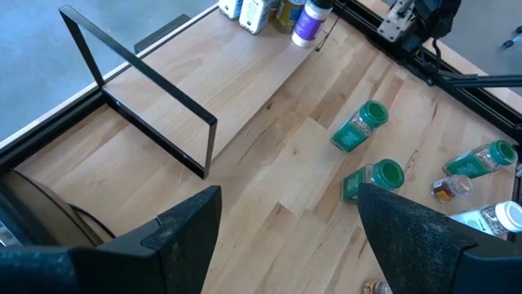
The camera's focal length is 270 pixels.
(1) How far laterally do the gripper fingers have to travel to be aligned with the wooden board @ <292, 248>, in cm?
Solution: Right by 3.4 cm.
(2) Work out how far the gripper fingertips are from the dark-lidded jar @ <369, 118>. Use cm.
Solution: 34.7 cm.
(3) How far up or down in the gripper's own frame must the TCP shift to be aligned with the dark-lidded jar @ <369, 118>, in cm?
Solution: Down by 4.1 cm.
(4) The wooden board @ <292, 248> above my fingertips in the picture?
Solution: No.
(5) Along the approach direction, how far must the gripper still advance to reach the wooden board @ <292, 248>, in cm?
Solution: 23.0 cm.
